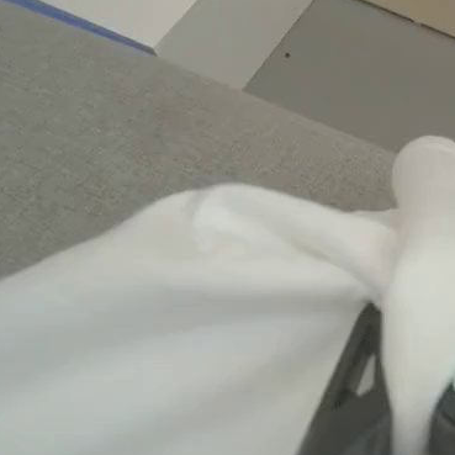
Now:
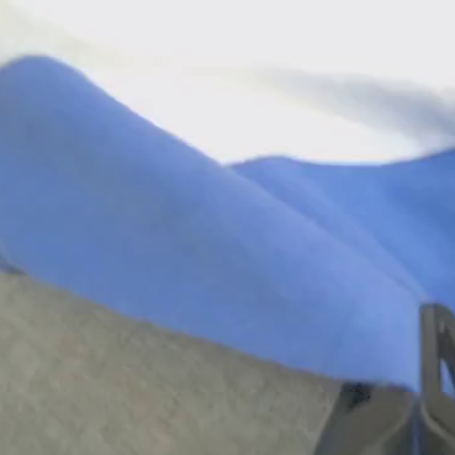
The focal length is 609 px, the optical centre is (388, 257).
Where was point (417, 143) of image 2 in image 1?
out of view
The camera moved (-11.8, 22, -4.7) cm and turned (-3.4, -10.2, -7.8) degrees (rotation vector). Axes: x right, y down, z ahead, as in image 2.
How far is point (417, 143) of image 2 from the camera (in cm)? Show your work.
Match in image 1: out of view, so can't triangulate
Depth by eye ~ 16.2 cm
